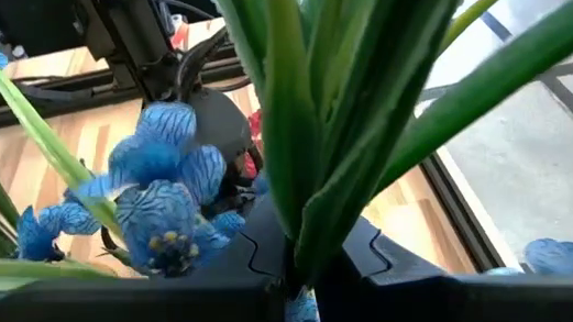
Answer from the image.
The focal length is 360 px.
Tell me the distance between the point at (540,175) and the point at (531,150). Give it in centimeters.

Best guess: 12.2 centimeters.

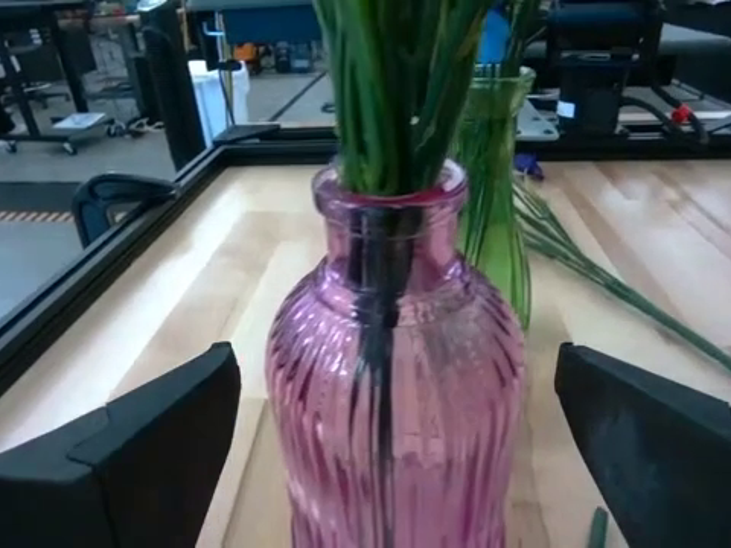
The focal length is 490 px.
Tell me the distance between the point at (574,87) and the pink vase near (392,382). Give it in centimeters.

Best guess: 45.0 centimeters.

